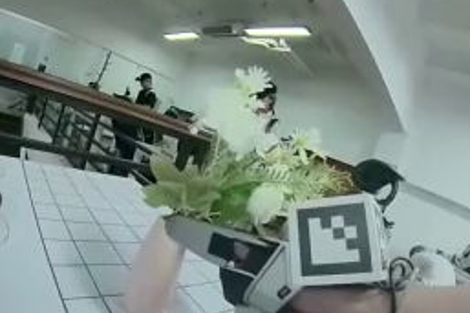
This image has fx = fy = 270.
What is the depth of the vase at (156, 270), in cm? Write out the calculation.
Physical size ≈ 5.6 cm
Edge pixels: (133, 264), (179, 276)
Size in the image = √((179 − 133)² + (276 − 264)²) = 48 px
Depth = focal length × physical size ÷ size in the image = 270 × 5.6 ÷ 48 = 31.5 cm
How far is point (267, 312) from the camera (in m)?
0.208
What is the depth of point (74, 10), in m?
4.330
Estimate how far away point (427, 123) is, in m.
3.271
